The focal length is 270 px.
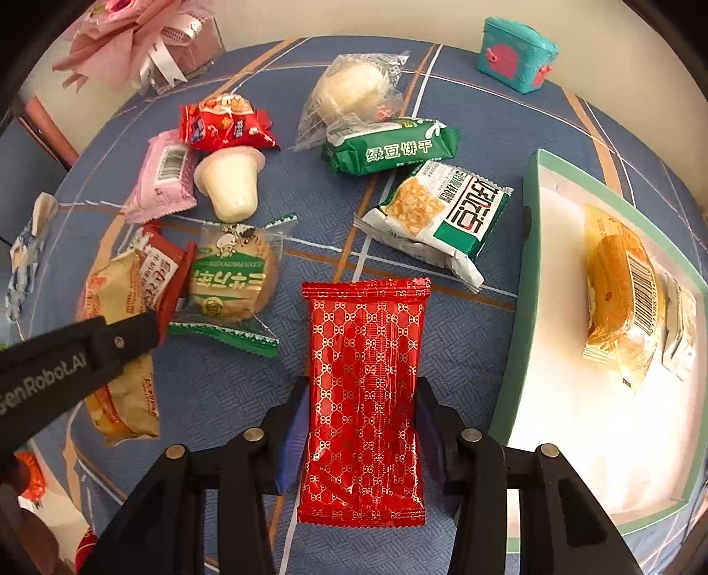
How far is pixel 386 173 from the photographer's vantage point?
0.520ft

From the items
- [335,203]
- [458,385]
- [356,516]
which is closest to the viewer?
[356,516]

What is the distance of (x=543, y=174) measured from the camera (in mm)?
141

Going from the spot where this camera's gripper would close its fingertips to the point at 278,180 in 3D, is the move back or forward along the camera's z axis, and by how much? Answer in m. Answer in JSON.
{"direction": "forward", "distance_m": 0.033}

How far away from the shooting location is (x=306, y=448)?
0.106 meters

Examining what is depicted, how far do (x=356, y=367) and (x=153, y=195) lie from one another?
0.178 meters

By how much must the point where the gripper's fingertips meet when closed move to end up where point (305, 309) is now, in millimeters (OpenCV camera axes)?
(-28, -37, 8)

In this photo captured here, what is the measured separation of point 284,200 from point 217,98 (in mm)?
101

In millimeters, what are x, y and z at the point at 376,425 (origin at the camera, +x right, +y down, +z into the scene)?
(7, 48, 107)

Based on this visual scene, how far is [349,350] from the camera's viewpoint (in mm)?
116

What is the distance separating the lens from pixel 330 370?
0.374ft

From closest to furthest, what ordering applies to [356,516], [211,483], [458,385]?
[211,483] < [356,516] < [458,385]

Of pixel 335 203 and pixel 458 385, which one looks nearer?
pixel 458 385

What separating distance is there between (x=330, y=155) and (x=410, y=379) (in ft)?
0.433

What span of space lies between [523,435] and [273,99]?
0.324 metres

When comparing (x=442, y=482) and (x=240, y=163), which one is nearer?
(x=442, y=482)

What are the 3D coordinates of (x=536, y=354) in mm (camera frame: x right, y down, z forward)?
(95, 23, 122)

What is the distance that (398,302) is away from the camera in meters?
0.119

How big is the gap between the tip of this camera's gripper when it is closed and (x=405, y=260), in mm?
69

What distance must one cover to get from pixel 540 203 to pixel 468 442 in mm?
125

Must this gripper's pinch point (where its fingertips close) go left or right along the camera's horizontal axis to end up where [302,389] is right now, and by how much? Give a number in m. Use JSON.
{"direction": "left", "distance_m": 0.024}

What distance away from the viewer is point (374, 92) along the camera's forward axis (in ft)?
0.443

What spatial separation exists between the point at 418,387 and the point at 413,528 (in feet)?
0.254

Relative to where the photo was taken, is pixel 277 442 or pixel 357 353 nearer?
pixel 277 442

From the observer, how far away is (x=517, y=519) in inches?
3.82

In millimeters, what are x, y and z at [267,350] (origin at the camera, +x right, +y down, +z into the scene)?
(-43, 19, 123)

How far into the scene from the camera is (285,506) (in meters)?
0.109
